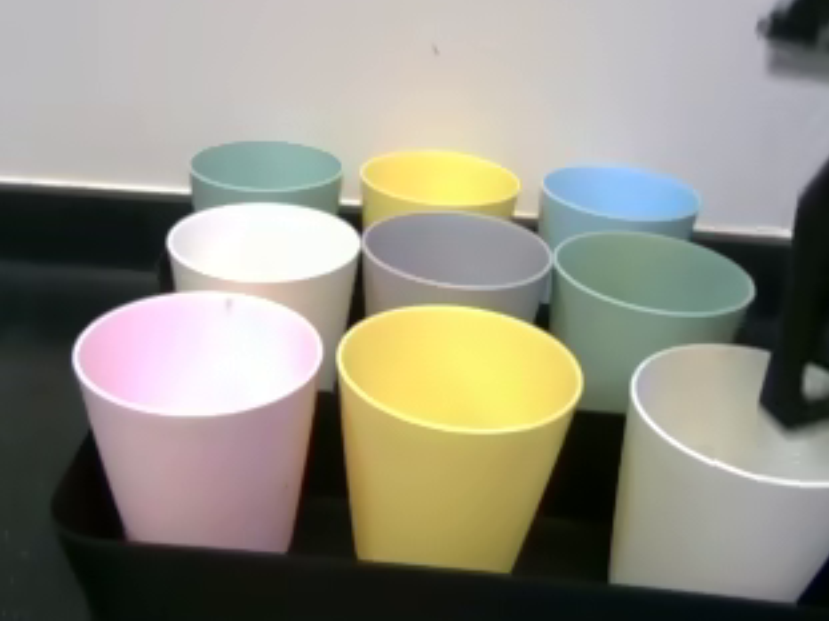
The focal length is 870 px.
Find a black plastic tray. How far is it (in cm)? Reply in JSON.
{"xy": [323, 603], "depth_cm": 27.1}
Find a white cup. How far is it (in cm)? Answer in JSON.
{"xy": [262, 254], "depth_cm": 36.4}
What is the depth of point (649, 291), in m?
0.37
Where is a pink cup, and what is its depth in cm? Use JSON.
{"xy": [201, 419], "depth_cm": 24.0}
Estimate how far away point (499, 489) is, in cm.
25.6
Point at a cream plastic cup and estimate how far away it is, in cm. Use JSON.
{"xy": [734, 478], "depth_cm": 23.7}
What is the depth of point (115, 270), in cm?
51.7
